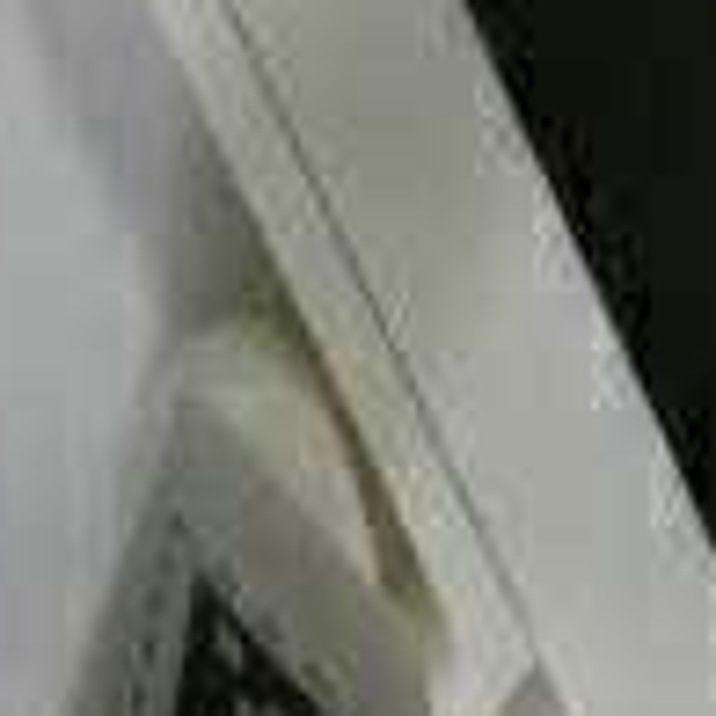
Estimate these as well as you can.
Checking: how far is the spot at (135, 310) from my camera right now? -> approx. 15.9 centimetres
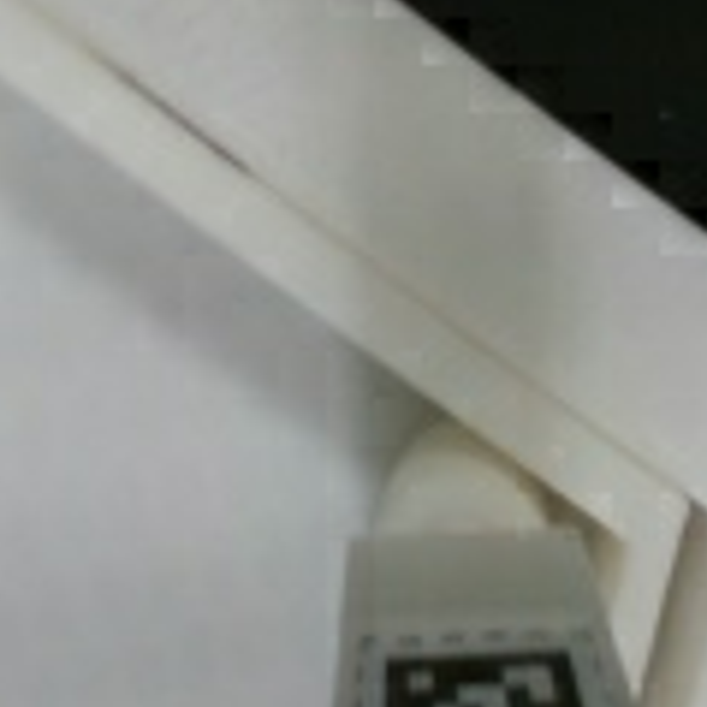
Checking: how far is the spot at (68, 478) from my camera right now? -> approx. 17.1 centimetres
